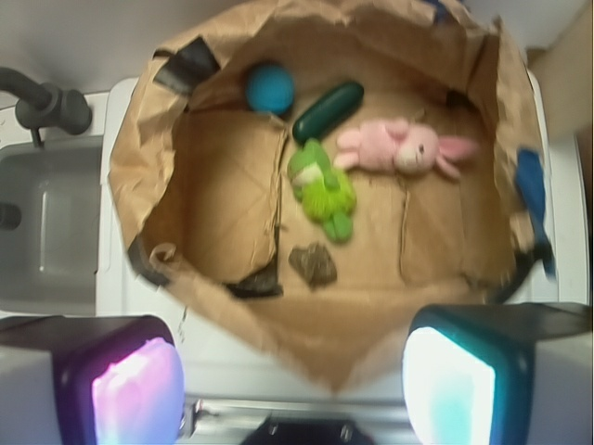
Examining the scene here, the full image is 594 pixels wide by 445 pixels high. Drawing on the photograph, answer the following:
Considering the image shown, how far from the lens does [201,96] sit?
0.26 m

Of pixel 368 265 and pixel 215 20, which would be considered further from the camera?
pixel 368 265

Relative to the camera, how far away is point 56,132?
0.30 meters

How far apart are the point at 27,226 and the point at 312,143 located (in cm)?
31.9

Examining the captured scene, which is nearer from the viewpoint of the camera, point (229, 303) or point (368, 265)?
point (229, 303)

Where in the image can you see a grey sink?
(46, 222)

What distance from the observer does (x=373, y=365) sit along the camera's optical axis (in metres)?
0.13

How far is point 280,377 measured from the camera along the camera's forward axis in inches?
10.07

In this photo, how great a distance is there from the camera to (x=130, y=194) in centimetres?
15.9

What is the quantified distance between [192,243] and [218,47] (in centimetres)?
15.6

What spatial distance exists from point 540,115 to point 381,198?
0.17 metres

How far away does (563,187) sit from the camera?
10.00 inches

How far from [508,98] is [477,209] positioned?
10.7 cm

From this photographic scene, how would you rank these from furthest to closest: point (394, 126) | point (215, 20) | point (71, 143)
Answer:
point (71, 143) > point (394, 126) > point (215, 20)

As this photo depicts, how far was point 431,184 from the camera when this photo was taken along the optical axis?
0.26 meters

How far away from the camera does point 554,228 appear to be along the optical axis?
0.827ft

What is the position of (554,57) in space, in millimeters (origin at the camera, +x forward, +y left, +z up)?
(231, -234, 146)

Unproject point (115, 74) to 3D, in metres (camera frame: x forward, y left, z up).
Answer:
(0.280, 0.159, 0.145)
